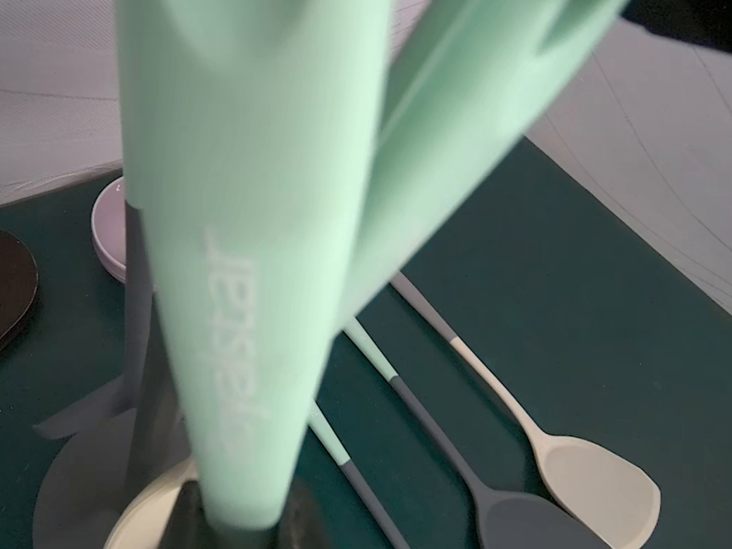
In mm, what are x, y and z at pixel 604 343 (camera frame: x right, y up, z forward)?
(259, -70, 635)

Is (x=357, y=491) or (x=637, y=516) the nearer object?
(x=357, y=491)

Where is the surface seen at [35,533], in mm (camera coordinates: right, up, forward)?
(-227, -170, 294)

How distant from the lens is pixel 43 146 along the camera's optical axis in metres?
0.394

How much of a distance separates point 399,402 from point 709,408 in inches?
14.77

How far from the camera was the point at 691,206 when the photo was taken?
78.3cm

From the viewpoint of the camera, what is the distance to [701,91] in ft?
2.388

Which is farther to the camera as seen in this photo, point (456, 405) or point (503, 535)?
point (456, 405)

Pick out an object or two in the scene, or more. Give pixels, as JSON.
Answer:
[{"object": "mint handle", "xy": [237, 199]}]

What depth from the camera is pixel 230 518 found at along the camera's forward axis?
0.250 feet

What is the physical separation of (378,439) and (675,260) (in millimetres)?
585

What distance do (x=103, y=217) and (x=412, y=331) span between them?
1.076ft

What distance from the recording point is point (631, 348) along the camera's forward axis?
0.649m

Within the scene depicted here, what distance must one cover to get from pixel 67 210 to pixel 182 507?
1.477 feet

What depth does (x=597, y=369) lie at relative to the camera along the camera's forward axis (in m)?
0.607

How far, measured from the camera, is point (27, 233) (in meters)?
0.394

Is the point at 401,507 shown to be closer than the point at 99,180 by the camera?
Yes

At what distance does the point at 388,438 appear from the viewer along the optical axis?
0.454 m
